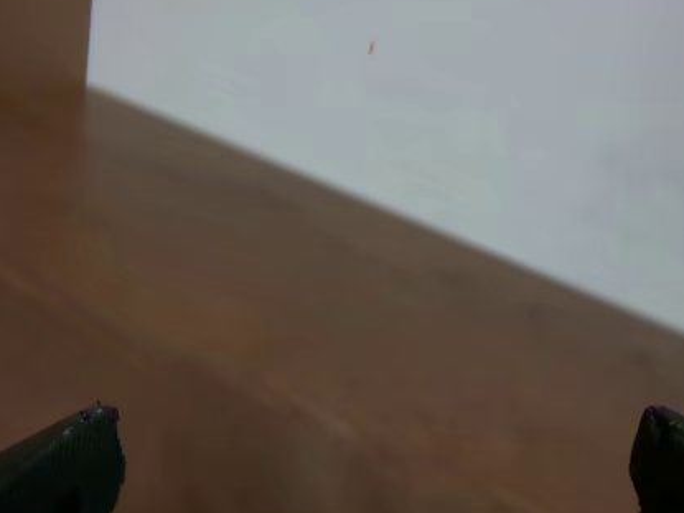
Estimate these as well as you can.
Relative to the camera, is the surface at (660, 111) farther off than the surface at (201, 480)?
Yes

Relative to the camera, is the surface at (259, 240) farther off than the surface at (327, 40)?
No

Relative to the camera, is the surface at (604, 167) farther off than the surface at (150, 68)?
No

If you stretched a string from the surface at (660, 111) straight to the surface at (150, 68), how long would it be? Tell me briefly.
The distance is about 602 mm.

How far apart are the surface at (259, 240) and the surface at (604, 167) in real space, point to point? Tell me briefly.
370 mm

